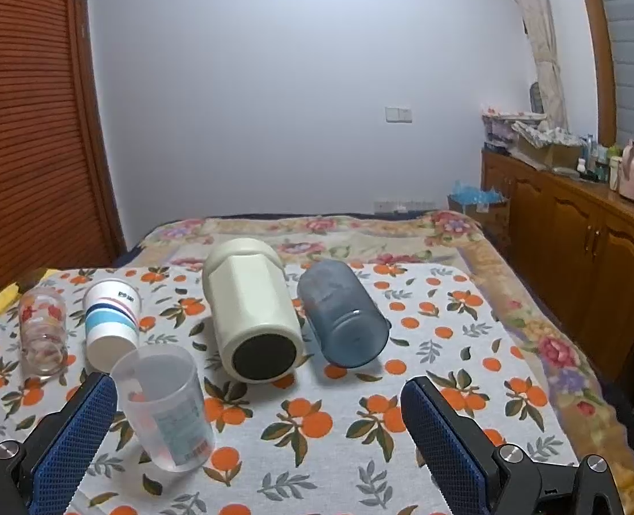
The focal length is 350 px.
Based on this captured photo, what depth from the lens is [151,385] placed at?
0.202 metres

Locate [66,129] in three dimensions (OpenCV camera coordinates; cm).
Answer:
(-88.9, -49.2, 99.2)

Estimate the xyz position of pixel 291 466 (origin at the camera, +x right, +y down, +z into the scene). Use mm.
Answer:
(-13, 146, 216)

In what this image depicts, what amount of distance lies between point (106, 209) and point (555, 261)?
6.613 feet

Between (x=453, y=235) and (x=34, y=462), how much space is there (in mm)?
1368

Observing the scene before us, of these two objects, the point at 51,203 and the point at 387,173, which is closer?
the point at 51,203

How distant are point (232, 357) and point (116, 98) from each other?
93.76 inches

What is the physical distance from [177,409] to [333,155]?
83.50 inches

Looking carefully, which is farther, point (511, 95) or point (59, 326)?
point (511, 95)

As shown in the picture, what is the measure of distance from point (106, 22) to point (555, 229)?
289.6 cm

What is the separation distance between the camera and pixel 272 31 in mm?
1820

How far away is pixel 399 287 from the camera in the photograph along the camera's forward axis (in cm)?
44.5

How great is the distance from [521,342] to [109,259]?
1.483 meters

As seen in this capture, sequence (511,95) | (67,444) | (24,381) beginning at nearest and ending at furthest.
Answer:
(67,444)
(24,381)
(511,95)

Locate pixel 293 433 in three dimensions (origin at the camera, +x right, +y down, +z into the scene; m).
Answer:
(-0.014, 0.133, 0.243)

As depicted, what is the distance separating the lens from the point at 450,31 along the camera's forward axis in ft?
5.931

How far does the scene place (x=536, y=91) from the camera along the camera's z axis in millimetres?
1830

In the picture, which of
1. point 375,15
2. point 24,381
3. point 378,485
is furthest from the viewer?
point 375,15

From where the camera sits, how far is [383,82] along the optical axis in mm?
1970

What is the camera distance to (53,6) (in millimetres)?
772

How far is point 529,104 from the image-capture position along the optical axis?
6.484 ft

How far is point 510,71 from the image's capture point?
1.893 m
